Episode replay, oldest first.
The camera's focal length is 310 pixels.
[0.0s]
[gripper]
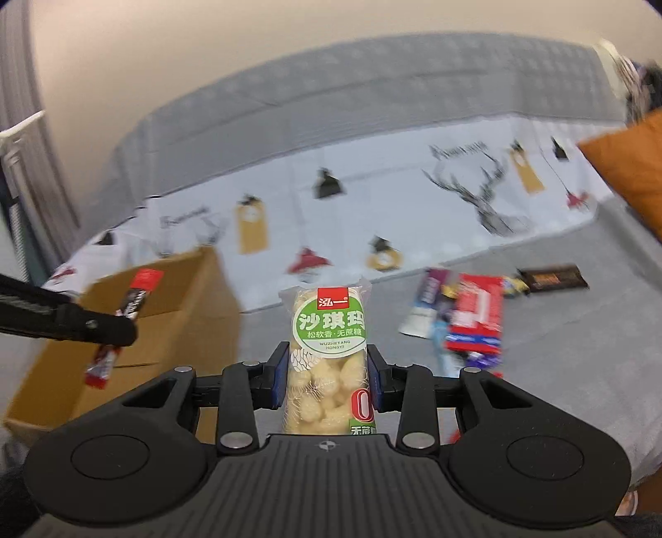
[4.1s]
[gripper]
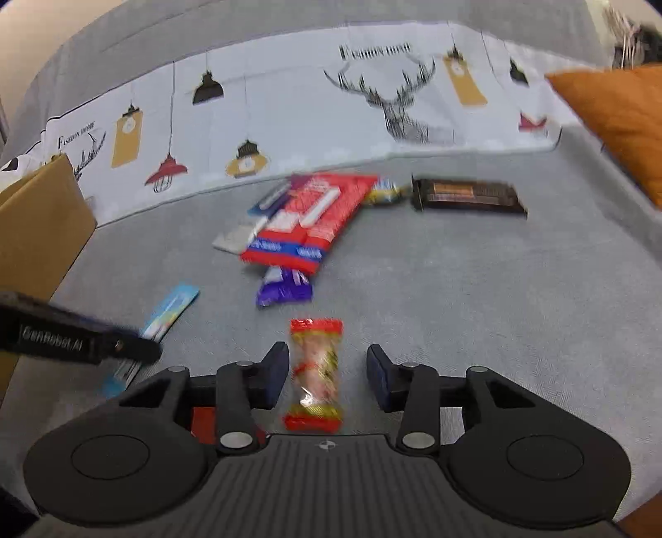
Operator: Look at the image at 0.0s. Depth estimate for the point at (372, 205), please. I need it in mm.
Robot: 574 mm
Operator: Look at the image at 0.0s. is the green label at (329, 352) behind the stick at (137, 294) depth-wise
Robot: Nope
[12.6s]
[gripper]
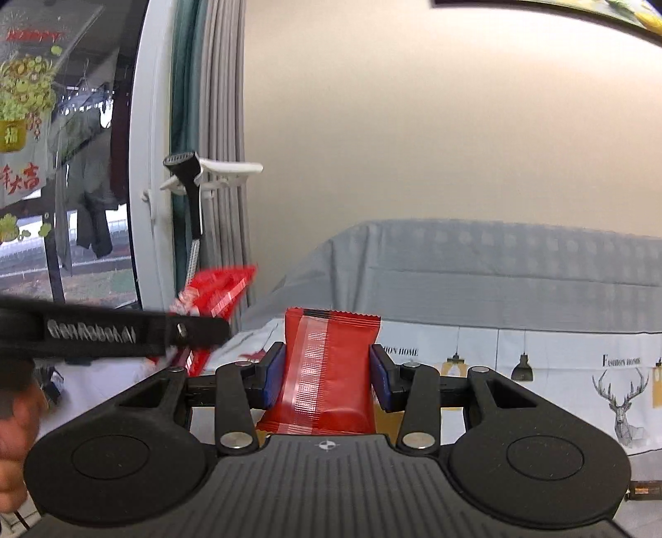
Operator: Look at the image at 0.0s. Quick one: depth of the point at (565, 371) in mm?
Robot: 265 mm
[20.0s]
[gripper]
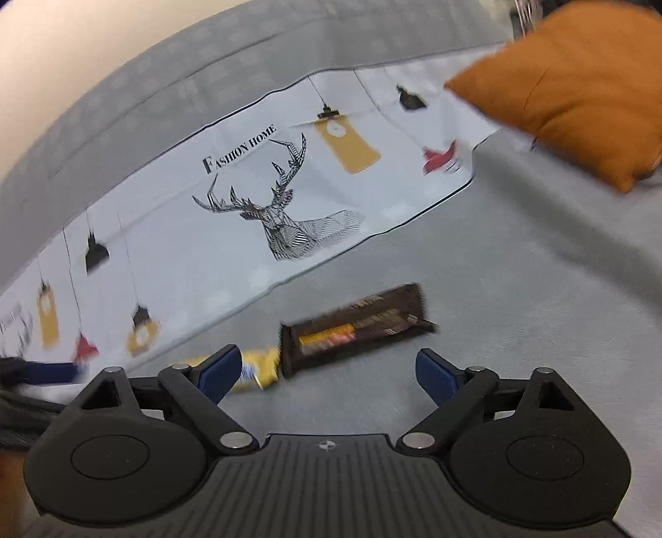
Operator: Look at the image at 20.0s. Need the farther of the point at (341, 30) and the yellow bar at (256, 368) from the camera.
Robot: The point at (341, 30)
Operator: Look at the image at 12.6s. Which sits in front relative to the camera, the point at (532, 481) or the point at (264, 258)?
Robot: The point at (532, 481)
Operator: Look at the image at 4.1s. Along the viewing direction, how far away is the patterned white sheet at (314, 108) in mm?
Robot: 420 mm
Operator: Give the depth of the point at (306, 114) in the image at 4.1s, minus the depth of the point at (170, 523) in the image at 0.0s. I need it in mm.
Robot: 387 mm
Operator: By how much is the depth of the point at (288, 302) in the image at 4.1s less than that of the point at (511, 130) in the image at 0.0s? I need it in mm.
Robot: 353 mm
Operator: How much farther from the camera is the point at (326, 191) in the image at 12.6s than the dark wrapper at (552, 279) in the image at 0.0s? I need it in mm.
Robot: 633 mm
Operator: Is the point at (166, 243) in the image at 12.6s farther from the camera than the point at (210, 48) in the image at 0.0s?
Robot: Yep
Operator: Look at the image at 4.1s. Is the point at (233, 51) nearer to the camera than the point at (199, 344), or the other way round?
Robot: The point at (199, 344)
